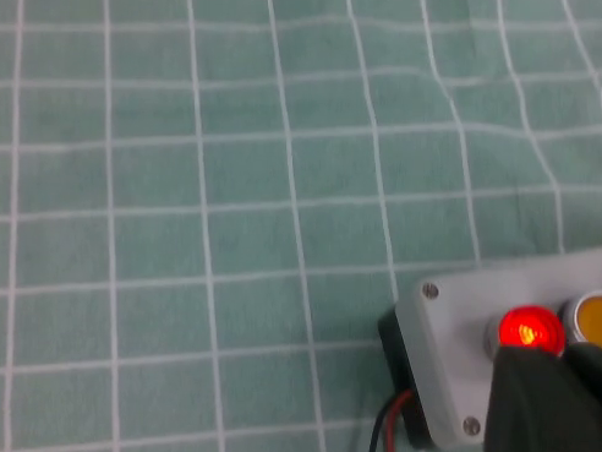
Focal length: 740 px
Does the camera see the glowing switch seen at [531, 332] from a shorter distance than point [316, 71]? yes
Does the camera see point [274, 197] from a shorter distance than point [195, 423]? no
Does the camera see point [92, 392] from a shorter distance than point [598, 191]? yes
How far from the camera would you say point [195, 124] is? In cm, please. ~41 cm
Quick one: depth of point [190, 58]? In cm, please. ~43 cm
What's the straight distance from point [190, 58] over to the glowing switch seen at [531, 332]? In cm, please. ~24 cm
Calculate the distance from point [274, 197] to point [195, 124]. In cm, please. ~6 cm
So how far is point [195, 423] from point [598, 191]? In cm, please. ~25 cm
